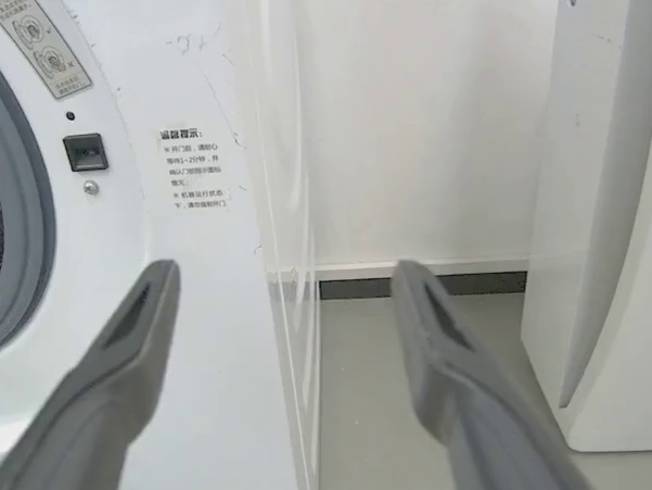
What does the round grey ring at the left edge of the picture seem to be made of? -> It looks like it is made of grey rubber or plastic.
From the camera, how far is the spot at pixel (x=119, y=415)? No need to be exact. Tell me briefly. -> 8 cm or so.
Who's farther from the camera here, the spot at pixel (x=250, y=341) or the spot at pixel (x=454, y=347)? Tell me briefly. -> The spot at pixel (x=250, y=341) is more distant.
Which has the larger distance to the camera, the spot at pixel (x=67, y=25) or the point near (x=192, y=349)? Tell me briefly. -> The point near (x=192, y=349) is the more distant one.
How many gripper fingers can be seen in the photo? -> Two
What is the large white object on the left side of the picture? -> A front-loading washing machine
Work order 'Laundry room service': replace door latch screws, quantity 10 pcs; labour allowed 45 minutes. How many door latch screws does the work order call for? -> 10 pcs
